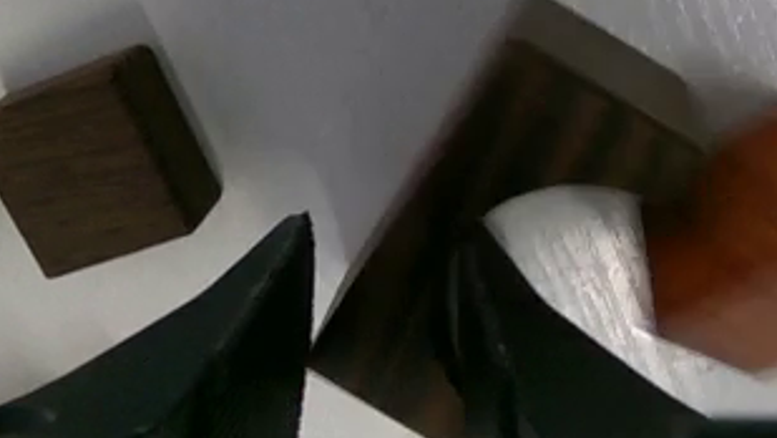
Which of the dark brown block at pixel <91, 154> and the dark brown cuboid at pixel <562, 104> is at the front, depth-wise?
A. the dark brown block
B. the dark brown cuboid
B.
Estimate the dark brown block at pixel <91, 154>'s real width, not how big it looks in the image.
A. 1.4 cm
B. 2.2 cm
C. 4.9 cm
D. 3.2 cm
D.
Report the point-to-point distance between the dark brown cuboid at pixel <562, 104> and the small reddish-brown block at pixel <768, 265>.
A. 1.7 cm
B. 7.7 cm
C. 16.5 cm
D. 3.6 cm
D.
